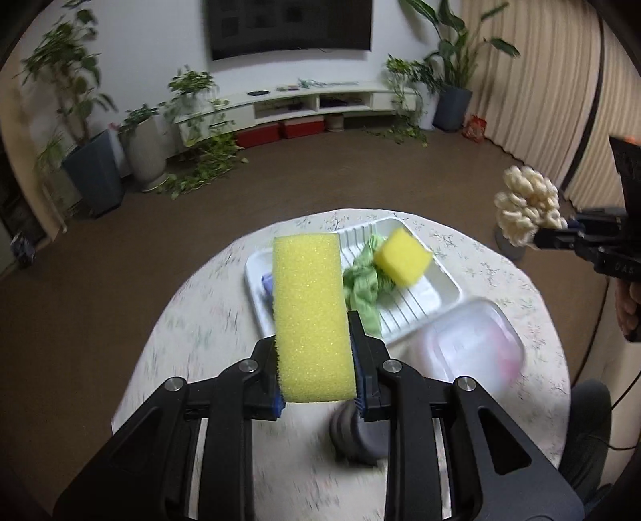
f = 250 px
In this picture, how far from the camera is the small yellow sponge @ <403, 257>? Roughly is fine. around 293 millimetres
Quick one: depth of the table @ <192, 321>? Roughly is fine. around 312 millimetres
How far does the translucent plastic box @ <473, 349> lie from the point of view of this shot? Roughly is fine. around 166 millimetres
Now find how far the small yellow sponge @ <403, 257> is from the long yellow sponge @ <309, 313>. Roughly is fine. around 237 millimetres
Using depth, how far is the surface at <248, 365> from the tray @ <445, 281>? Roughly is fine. around 334 millimetres
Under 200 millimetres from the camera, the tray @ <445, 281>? no
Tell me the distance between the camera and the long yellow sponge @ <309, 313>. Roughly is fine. around 82 millimetres
